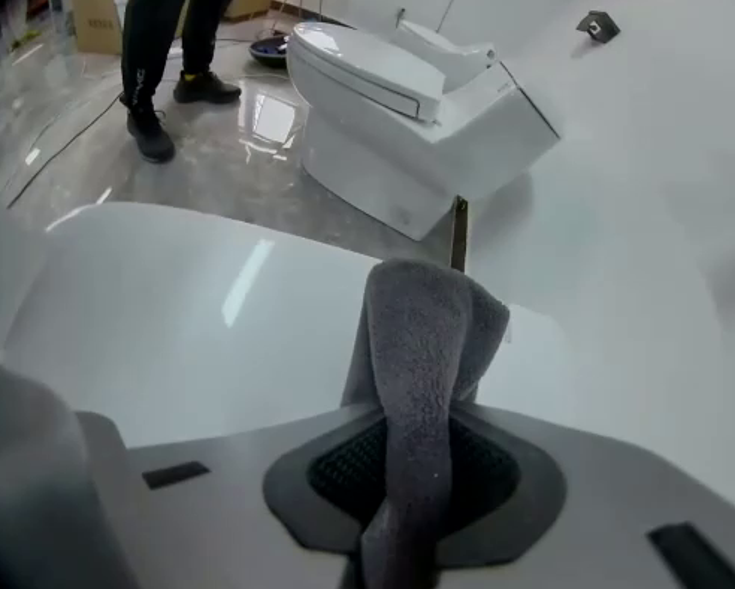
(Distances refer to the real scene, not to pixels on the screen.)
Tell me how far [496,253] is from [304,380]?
701 millimetres

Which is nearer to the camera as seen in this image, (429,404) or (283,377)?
(429,404)

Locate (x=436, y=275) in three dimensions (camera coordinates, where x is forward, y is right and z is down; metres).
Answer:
(0.104, 0.033, -0.009)

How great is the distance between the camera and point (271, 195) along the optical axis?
698 mm

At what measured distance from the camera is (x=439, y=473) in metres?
0.075

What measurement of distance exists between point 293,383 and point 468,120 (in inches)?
22.42

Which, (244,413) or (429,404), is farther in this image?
(244,413)

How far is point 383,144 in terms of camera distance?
53.0 centimetres

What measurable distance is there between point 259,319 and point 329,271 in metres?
0.060

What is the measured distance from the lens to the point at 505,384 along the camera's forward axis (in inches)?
7.35

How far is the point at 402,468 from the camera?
3.09 inches

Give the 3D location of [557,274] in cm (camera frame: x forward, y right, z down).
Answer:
(40.5, 43.4, -4.7)

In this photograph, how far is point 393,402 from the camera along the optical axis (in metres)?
0.089

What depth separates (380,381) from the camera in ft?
0.313

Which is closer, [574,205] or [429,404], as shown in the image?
[429,404]

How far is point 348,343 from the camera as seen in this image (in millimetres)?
160

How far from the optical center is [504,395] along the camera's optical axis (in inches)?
7.16

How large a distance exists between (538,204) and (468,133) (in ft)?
1.055

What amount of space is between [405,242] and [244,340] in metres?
0.759

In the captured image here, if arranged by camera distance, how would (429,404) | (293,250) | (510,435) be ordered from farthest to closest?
(293,250) > (429,404) > (510,435)

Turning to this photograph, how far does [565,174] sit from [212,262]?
0.788 m

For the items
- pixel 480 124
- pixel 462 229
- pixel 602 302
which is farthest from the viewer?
pixel 462 229

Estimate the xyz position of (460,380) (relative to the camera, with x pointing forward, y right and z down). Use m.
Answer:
(0.098, 0.043, 0.042)
